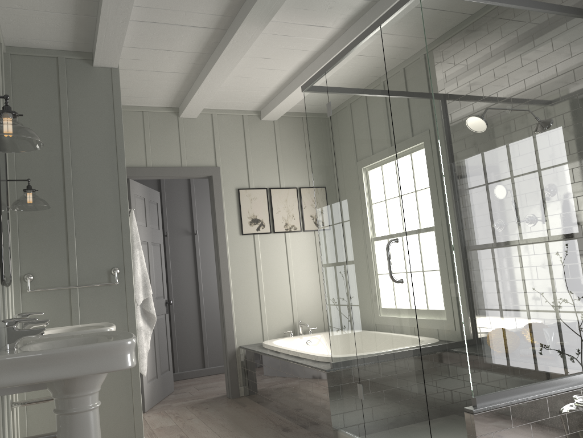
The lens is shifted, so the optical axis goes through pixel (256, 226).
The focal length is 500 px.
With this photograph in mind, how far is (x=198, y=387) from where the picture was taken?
532cm

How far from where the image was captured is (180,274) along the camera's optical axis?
19.6 ft

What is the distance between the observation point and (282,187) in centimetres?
513

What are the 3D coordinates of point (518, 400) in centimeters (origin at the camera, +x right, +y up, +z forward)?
(113, -75, 217)

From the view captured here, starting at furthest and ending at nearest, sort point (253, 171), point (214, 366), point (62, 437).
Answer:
point (214, 366) → point (253, 171) → point (62, 437)

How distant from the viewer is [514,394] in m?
2.20

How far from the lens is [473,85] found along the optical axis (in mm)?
2373

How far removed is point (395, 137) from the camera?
8.32 feet

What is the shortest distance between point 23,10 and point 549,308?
328cm

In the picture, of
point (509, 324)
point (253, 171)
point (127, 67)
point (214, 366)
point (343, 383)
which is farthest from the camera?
point (214, 366)

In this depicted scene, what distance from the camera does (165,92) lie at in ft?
14.6

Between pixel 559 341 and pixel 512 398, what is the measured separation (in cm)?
41

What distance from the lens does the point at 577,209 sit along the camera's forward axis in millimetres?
2519

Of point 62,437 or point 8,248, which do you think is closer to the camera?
point 62,437

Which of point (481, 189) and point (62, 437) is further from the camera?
point (481, 189)

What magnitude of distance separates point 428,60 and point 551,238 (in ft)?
3.42

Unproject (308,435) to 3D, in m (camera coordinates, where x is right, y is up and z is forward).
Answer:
(0.35, -1.41, 3.40)

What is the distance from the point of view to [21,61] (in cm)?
342

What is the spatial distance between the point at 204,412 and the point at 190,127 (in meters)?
2.61

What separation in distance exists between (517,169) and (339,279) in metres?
1.18

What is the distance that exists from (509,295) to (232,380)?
9.79ft

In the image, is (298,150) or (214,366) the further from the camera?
(214,366)

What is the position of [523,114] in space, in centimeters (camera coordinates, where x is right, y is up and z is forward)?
(131, 55, 247)
